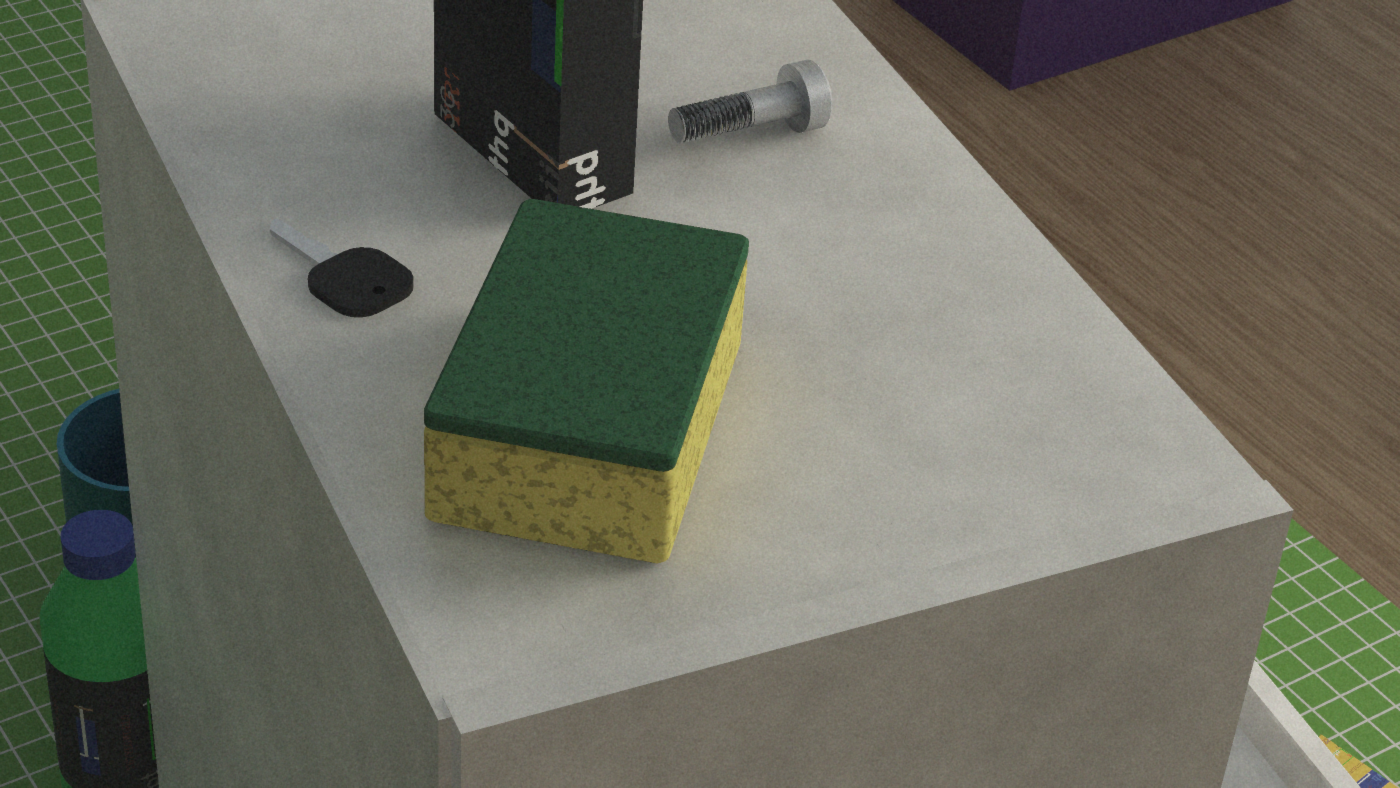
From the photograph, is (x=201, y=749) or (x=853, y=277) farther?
(x=201, y=749)

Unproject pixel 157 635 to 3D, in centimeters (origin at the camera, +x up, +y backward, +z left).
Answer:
(-9.7, -107.2, 21.8)

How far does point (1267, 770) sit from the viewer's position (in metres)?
1.100

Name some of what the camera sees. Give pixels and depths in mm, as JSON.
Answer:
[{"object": "key", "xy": [349, 274], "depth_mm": 795}, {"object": "bottle", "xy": [99, 658], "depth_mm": 1128}]

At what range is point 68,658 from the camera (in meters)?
1.131

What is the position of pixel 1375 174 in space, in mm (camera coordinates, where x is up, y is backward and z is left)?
(247, -2994, -759)

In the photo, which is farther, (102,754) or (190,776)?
(102,754)

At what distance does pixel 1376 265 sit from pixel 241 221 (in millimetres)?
2214

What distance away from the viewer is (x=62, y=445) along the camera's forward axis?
4.027ft

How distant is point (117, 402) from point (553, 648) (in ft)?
2.074

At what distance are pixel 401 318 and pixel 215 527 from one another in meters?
0.148

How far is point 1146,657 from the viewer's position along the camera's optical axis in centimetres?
75.3

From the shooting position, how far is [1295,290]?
2.809m

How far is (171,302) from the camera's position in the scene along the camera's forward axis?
880 millimetres

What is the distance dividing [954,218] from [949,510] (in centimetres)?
14.1

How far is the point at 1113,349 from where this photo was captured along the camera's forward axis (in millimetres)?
793

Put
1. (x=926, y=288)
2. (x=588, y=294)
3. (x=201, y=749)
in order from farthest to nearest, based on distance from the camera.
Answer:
(x=201, y=749)
(x=926, y=288)
(x=588, y=294)

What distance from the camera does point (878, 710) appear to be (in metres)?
0.717
